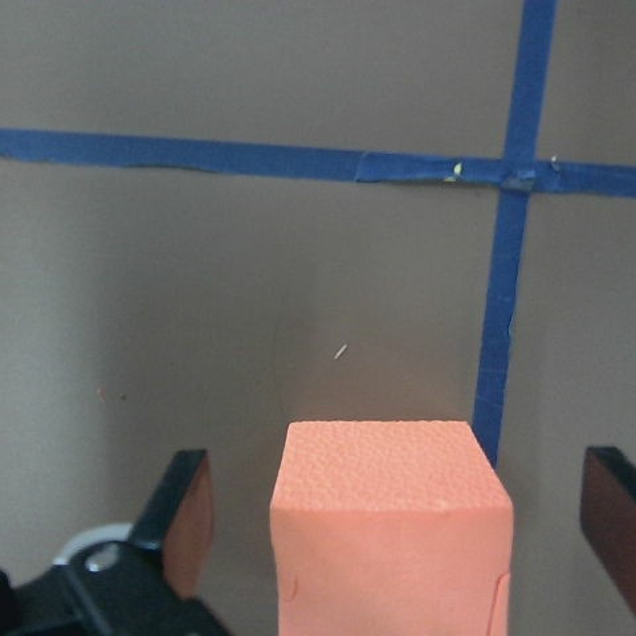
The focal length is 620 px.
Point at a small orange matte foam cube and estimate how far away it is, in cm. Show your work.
Position in the image: (394, 510)
Opposite edges: (272, 528), (512, 528)
Apparent span = 512 - 272 = 240 px
Actual span: about 5.9 cm
Depth = focal length * actual span / apparent span = 620 * 5.9 / 240 = 15.2 cm
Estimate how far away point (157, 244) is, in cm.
19.8
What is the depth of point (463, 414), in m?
0.208
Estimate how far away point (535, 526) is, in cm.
21.6
